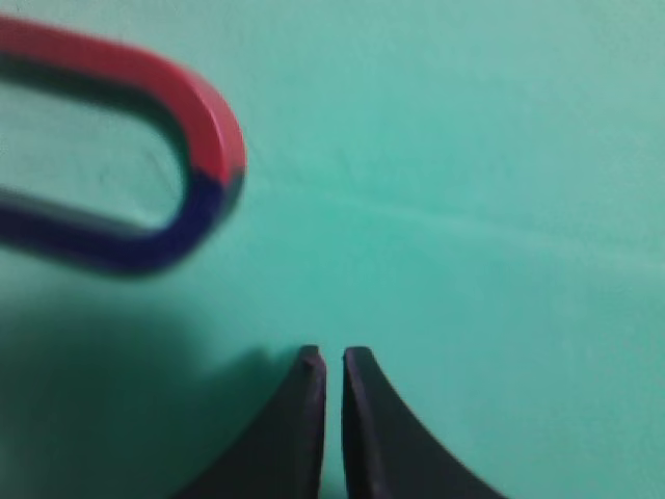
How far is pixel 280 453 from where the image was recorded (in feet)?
0.241

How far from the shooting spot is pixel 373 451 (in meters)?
0.075

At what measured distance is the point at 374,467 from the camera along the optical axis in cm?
7.1

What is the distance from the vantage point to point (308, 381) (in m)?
0.097

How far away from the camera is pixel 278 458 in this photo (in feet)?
0.236

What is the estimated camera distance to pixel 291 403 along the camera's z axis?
0.290 feet

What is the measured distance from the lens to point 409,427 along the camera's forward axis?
8.2 centimetres
